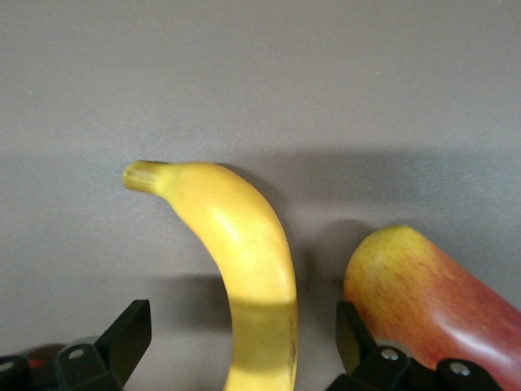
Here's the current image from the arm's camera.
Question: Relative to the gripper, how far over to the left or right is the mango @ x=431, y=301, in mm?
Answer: right: 81 mm

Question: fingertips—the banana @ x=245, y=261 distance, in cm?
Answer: 4.2 cm

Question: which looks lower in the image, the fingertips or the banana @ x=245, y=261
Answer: the fingertips

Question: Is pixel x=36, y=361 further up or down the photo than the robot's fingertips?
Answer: down

